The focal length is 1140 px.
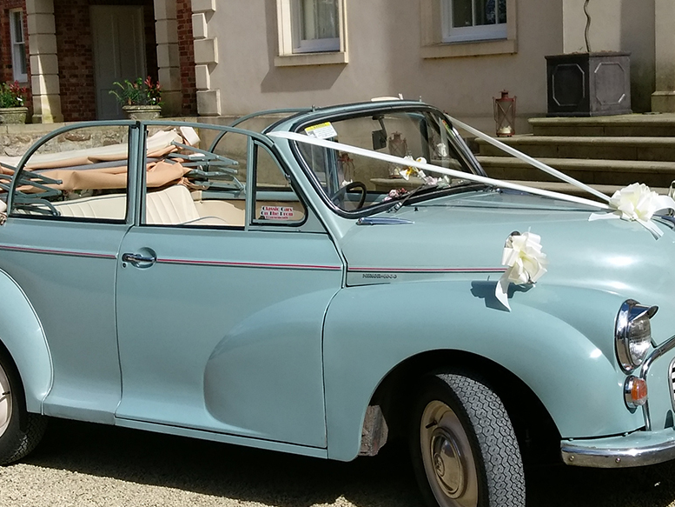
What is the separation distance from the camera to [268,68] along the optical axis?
51.0ft

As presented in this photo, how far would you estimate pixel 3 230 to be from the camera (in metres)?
5.48

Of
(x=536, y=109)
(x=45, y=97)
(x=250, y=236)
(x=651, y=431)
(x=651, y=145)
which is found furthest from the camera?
(x=45, y=97)

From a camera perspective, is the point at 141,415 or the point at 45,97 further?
the point at 45,97

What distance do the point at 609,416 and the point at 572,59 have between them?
730 centimetres

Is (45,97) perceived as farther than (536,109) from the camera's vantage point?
Yes

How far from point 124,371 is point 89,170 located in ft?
3.56

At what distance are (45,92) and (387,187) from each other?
17.2m

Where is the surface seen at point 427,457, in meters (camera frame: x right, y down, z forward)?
(0.34, 0.77, 4.28)

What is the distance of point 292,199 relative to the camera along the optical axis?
15.5ft

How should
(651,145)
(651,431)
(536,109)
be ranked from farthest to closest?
(536,109), (651,145), (651,431)

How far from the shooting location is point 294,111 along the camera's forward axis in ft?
18.3

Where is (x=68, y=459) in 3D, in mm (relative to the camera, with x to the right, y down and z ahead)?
(-1322, 1011, 5560)

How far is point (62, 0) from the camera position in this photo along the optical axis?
69.6 feet

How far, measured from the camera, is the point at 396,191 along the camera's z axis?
16.7 ft

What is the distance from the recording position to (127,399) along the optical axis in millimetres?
5031

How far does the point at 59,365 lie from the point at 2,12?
1872cm

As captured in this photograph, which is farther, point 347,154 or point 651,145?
point 651,145

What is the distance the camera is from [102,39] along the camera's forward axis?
2189cm

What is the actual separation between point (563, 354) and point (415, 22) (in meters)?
9.99

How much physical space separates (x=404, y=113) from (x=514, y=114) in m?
7.05

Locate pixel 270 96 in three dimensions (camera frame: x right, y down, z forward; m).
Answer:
(-0.91, -2.13, 15.57)

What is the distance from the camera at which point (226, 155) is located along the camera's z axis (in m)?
5.34
